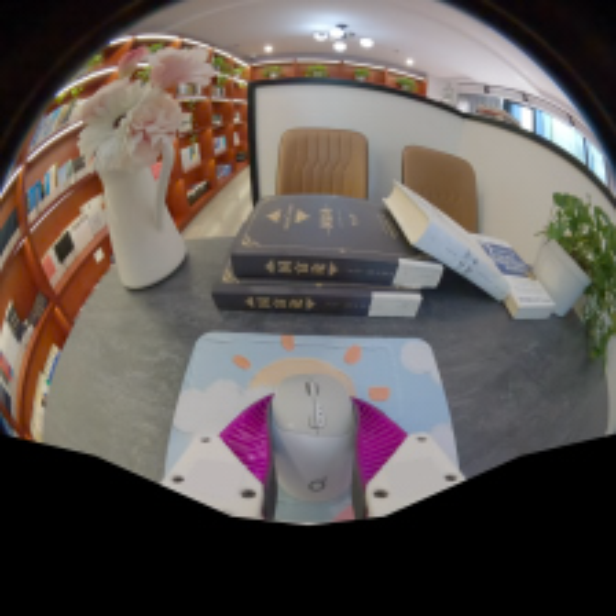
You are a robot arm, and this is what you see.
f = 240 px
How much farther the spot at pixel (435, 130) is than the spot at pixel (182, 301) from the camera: 579 mm.
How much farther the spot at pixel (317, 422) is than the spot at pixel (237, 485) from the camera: 51 mm.
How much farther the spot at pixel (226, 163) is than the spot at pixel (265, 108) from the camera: 2255 mm.
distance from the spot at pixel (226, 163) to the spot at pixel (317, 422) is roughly 3984 mm
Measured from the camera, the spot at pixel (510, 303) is 274 mm away.
